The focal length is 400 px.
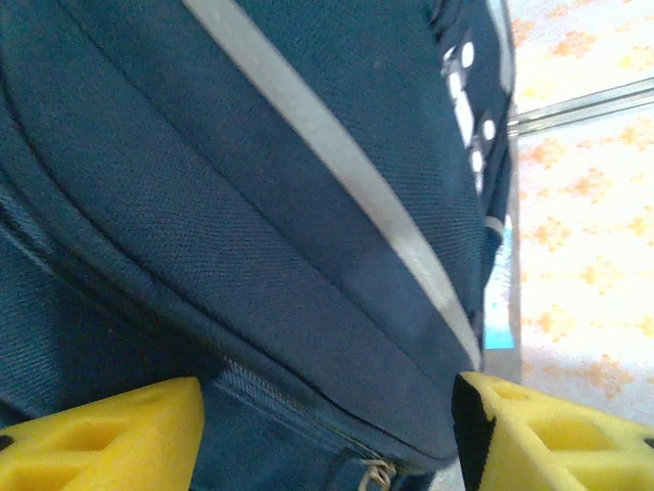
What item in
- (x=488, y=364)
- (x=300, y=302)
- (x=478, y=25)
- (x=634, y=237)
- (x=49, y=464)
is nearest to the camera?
(x=49, y=464)

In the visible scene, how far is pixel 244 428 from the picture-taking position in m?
0.11

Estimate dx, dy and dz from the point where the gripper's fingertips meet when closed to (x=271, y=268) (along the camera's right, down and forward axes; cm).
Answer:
(-1.3, -2.9, 0.2)

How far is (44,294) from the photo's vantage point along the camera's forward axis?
0.08 metres

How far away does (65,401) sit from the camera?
81 millimetres

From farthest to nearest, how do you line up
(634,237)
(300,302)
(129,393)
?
1. (634,237)
2. (300,302)
3. (129,393)

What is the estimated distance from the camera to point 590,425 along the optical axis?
67 mm

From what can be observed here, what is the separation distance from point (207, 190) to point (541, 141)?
2.465ft

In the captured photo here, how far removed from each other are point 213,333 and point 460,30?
232 millimetres

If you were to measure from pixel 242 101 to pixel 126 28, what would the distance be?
0.03 m

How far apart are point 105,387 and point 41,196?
42 mm

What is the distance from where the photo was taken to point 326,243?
0.11 meters

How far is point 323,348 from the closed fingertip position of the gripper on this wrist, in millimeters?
16

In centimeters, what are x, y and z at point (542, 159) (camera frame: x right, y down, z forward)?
(37.8, -15.0, 68.5)

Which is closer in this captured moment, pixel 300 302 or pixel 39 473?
pixel 39 473

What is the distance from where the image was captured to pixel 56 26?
0.229 ft

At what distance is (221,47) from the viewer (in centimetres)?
8.5

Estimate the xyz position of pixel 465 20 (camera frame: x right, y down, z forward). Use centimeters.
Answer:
(8.7, -13.6, 24.1)

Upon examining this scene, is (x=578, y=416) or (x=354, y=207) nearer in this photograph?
(x=578, y=416)

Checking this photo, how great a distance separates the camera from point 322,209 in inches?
4.28

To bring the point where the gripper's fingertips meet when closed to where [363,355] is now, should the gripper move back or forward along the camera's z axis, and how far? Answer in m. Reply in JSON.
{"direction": "forward", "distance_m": 0.027}

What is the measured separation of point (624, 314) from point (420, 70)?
58.3 cm

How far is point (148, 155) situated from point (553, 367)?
67.0cm

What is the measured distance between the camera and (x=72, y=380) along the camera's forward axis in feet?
0.27

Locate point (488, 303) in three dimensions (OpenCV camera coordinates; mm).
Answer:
(196, 67, 470)

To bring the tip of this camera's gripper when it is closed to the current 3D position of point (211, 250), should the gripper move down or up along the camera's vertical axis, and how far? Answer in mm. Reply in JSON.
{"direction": "up", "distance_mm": 34}

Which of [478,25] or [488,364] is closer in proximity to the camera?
[478,25]
